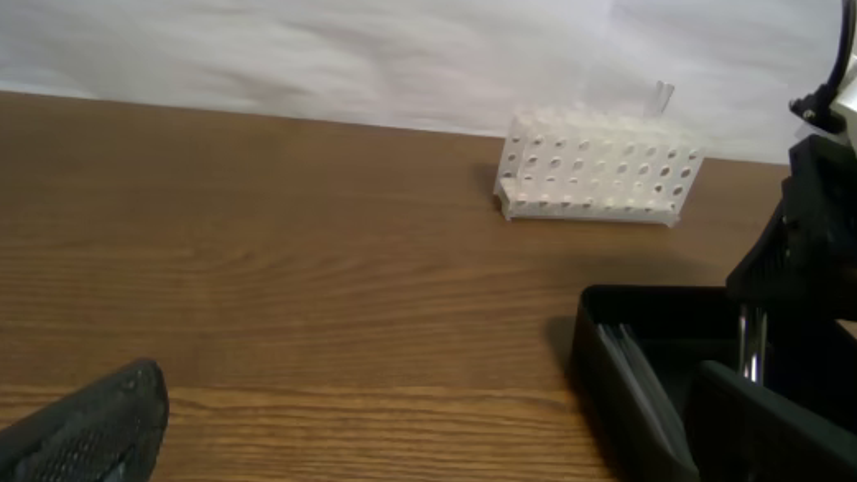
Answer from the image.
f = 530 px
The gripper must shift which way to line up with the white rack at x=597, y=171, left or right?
Relative to my fingers, the white rack at x=597, y=171 is on my right.

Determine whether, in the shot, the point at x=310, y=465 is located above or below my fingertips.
In the shot, the point at x=310, y=465 is below the fingertips.

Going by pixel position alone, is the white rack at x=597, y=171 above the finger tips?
Yes.

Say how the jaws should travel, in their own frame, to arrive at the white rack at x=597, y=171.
In the tool frame, the offset from the fingertips to the white rack at x=597, y=171 is 13.7 cm to the right, 12.4 cm down and 38.7 cm forward.

